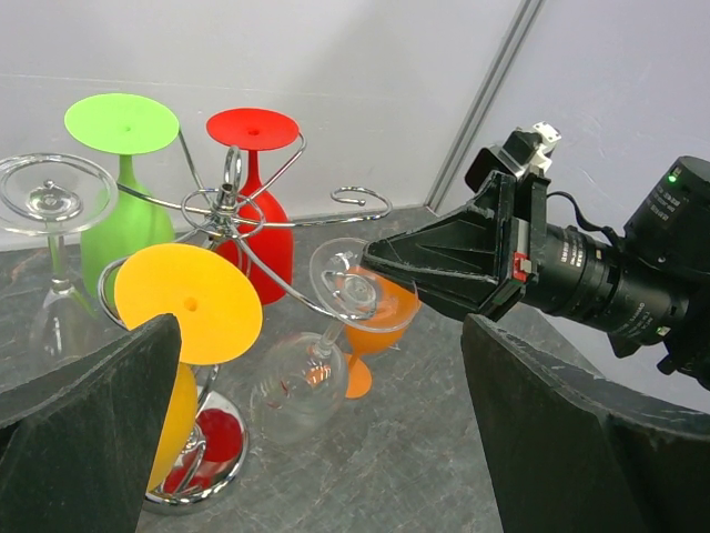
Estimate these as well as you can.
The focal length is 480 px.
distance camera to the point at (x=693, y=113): 0.731 m
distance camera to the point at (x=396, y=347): 0.739 m
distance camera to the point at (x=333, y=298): 0.271 m
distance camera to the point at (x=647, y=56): 0.767 m
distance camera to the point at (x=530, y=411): 0.102 m
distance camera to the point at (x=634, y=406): 0.082 m
